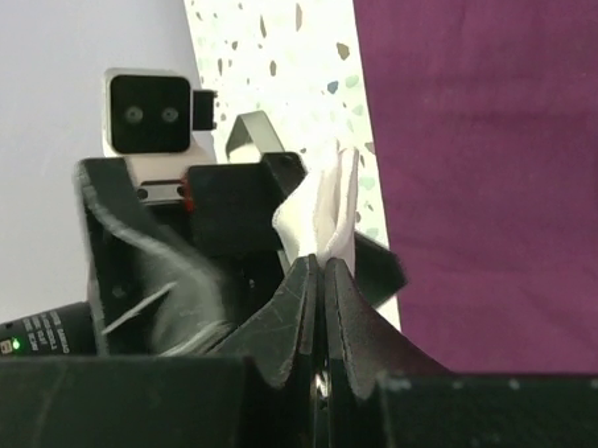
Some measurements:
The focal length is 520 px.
Prompt: How far off is the spot at pixel (399, 120) from whoever took this picture in m?
Response: 0.41 m, roughly.

Prompt: Distance from the spot at pixel (520, 210) to the spot at pixel (547, 160) in m?
Response: Approximately 0.04 m.

Prompt: Tell me the distance from the camera to the spot at pixel (378, 357). Give it in m.
Response: It's about 0.08 m away.

Prompt: Which of the spot at pixel (520, 220) and the spot at pixel (398, 407) is at the front, depth-wise?
Response: It looks like the spot at pixel (398, 407) is nearer.

Prompt: Report the depth value at the spot at pixel (520, 210). Give it in m.
Response: 0.33 m.

Prompt: Find the distance between the spot at pixel (547, 160) and the camera. Give it in m.
Response: Roughly 0.31 m from the viewpoint.

